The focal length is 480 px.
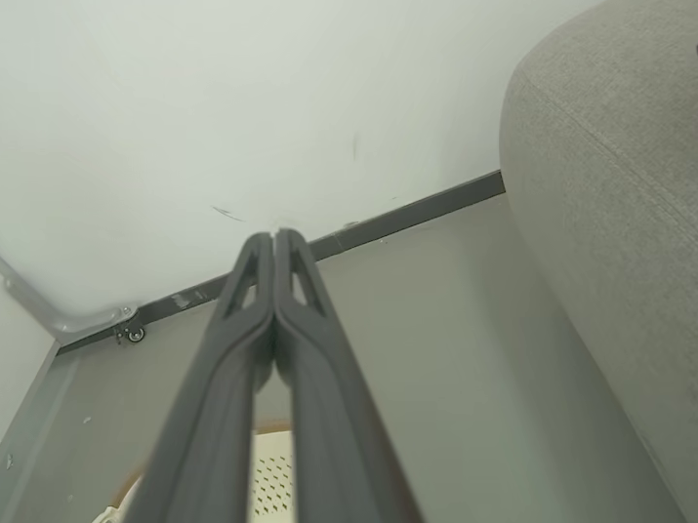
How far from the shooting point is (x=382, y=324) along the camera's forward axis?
81.3cm

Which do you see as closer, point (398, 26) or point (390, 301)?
point (398, 26)

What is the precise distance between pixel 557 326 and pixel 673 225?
41.0cm

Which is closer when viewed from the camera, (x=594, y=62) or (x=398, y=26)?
(x=594, y=62)

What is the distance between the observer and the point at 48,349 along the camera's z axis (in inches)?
38.73

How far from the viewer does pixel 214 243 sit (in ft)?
3.144

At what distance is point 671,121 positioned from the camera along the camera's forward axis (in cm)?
33.7

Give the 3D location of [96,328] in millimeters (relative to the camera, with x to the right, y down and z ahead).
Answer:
(-565, 150, 1006)

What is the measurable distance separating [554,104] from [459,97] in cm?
39.2

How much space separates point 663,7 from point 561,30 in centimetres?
9.2

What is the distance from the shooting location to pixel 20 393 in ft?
2.866

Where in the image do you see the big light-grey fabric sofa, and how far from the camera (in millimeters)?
[648,222], 331 millimeters

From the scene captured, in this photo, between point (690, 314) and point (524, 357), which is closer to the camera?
point (690, 314)

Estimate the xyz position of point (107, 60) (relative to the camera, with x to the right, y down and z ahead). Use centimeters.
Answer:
(-38.3, -32.6, 72.3)

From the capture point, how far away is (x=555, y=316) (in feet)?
2.323

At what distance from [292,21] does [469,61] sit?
27.2 cm

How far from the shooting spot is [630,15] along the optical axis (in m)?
0.428

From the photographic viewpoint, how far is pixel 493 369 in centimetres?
68.8
